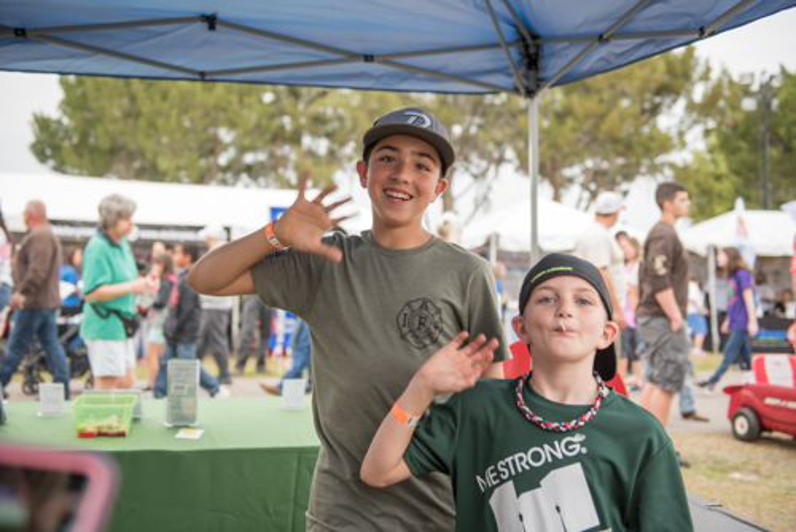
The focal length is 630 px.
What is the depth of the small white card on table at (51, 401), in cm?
300.4
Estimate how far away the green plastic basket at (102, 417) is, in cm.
262.9
